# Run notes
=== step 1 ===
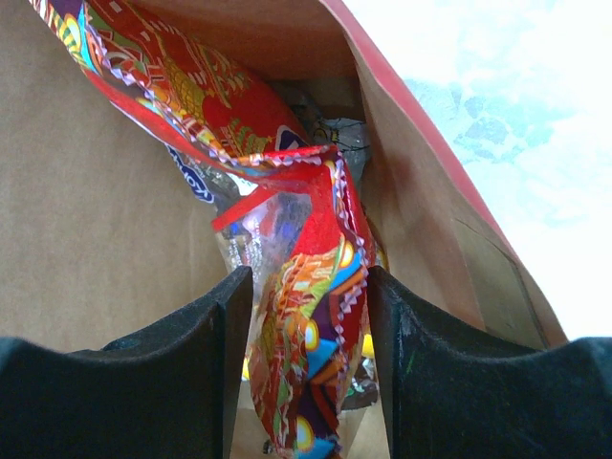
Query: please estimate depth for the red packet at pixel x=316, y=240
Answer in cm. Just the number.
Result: 13.3
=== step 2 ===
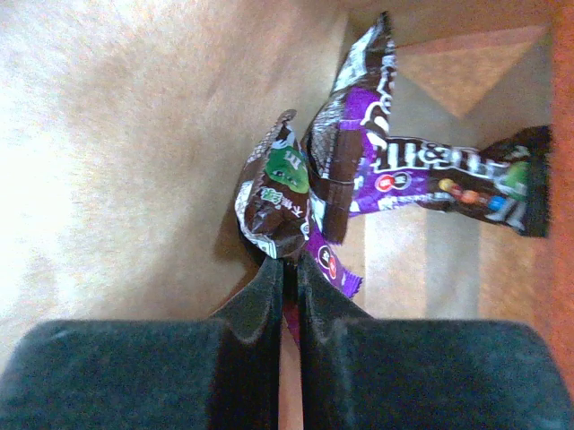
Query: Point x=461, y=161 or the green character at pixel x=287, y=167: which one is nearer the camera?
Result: green character at pixel x=287, y=167
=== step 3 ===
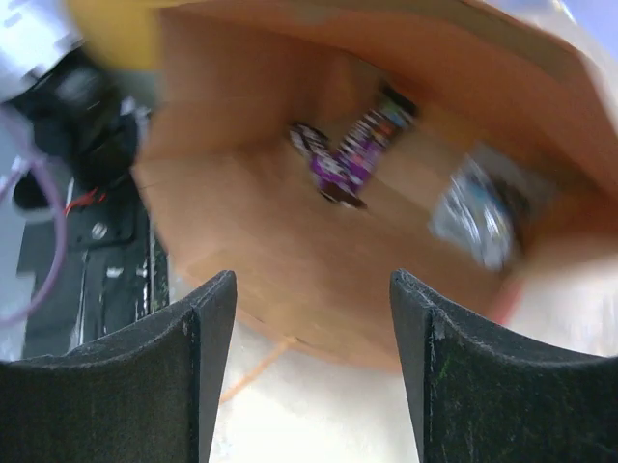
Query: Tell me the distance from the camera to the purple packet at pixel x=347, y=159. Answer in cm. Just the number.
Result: 43.8
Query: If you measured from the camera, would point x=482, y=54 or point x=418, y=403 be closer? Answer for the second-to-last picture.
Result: point x=418, y=403
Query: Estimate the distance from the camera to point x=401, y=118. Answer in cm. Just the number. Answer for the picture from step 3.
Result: 42.1
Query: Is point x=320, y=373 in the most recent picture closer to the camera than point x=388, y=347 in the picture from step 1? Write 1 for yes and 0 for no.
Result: 0
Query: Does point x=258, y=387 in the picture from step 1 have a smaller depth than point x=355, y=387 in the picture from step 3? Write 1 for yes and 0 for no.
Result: 1
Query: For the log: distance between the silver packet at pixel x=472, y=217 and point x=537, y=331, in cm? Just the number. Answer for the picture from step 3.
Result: 12.8
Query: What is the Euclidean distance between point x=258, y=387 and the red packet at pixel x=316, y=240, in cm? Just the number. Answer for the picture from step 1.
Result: 5.4
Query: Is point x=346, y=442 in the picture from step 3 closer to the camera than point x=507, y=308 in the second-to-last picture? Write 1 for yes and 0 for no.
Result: 0
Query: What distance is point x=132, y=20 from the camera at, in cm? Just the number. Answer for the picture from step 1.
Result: 11.0
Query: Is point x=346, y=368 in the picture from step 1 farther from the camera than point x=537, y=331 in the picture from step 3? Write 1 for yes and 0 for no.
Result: 0
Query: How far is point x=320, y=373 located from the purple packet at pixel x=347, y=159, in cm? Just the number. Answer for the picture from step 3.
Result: 23.6
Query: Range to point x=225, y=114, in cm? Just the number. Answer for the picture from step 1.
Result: 13.9
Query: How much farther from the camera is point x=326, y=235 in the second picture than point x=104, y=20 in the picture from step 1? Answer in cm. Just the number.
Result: 5.5
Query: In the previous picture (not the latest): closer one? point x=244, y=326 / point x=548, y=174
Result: point x=244, y=326
